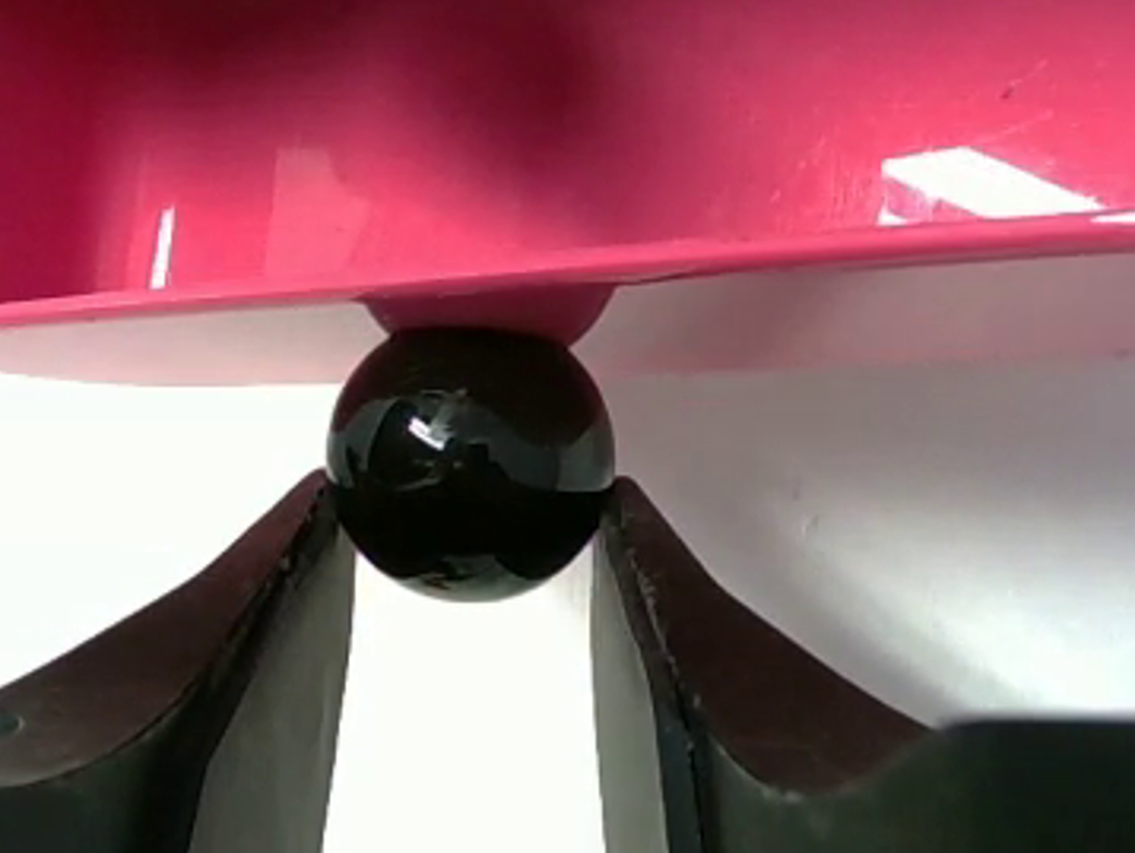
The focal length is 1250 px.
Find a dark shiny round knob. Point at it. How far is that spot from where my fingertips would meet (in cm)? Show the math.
Where the fingertips would meet: pixel (474, 506), depth ≈ 14.9 cm
Dark shiny round knob: pixel (467, 436), depth ≈ 12.2 cm
Ahead = object depth - fingertip depth = 12.2 - 14.9 = -2.7 cm
Right of the fingertips ≈ 0.0 cm
Down from the fingertips ≈ -1.0 cm
Distance = sqrt(ahead^2 + right^2 + down^2) = sqrt((-2.7)^2 + 0.0^2 + (-1.0)^2) = 2.9 cm
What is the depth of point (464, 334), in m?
0.129
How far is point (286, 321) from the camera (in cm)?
13.8
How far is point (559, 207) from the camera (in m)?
0.153
